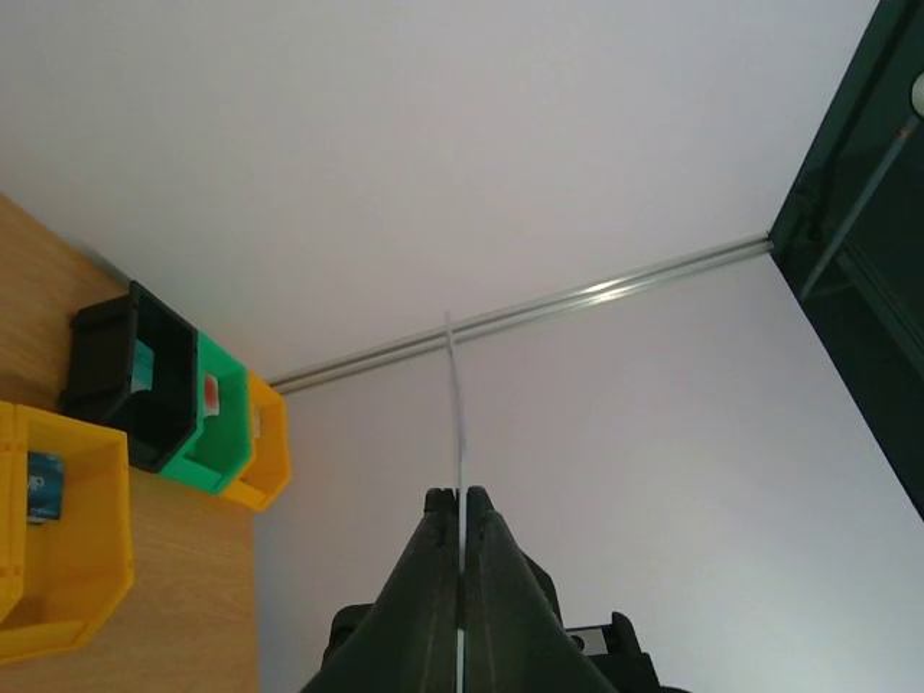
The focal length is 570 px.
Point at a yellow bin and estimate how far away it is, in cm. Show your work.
Position in the image: (75, 556)
Endpoints: (67, 417), (67, 650)
Size in pixels = 650 - 417 = 233 px
True size ≈ 18.9 cm
Distance from the camera = focal length · true size / size in pixels = 570 · 18.9 / 233 = 46.2 cm
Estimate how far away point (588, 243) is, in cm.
87.1
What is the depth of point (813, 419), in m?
0.838
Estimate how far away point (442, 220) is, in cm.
75.6
